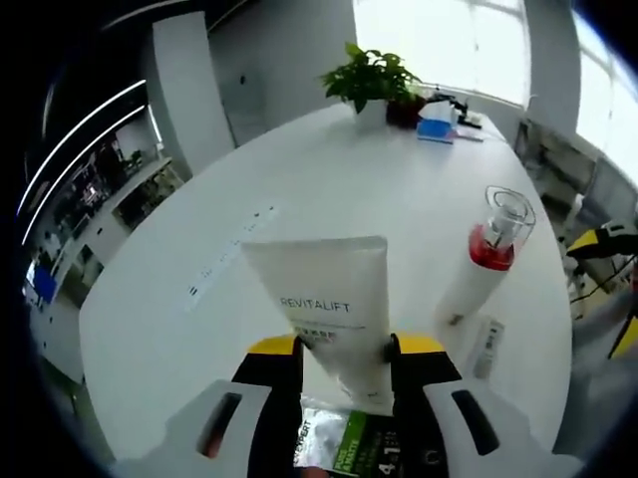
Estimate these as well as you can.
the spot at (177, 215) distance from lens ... 48.9cm
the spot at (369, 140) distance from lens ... 64.7cm
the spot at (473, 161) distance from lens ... 49.4cm
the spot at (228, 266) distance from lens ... 32.1cm
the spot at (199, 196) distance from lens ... 54.4cm
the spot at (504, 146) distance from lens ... 59.9cm
